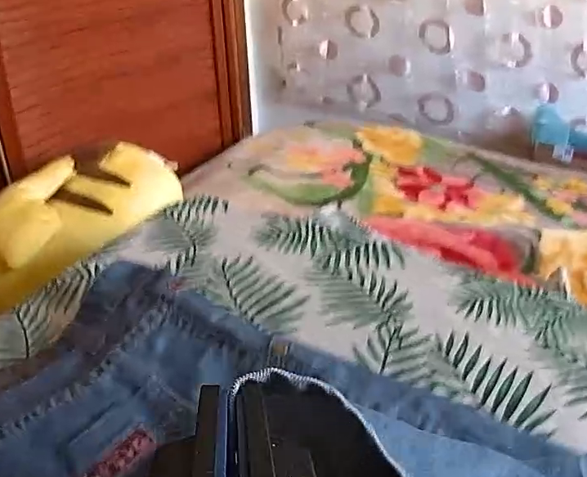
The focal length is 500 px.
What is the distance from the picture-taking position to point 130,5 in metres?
1.00

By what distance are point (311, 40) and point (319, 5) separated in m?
0.17

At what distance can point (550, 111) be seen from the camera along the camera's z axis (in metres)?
1.80

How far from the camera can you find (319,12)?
208.3 centimetres

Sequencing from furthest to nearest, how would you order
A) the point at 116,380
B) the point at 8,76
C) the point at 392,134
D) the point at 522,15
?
the point at 522,15
the point at 392,134
the point at 8,76
the point at 116,380

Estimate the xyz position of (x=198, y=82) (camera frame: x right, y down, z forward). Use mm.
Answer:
(-237, -409, 1278)

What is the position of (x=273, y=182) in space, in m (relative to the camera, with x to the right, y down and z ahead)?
(-0.040, -0.116, 1.055)

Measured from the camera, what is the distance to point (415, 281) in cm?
35.8

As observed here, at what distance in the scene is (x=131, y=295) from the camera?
0.31m

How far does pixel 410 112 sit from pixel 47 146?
5.158ft

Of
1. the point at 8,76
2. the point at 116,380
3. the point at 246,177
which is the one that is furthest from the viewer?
the point at 246,177

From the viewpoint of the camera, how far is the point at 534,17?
1680 millimetres

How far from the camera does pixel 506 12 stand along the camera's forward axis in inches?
67.92

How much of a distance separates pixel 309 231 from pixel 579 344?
22.7 centimetres

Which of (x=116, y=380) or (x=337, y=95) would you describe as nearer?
(x=116, y=380)

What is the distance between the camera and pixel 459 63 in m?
1.91

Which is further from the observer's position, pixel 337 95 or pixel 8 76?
pixel 337 95

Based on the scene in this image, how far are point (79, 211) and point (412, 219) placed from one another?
2.054 ft

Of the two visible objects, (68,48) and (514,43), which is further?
(514,43)

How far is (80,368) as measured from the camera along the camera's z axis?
260 millimetres

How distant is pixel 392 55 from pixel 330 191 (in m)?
1.21

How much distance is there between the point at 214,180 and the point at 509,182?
2.349 feet

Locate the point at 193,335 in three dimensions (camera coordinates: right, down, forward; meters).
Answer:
(-0.056, 0.054, 0.280)
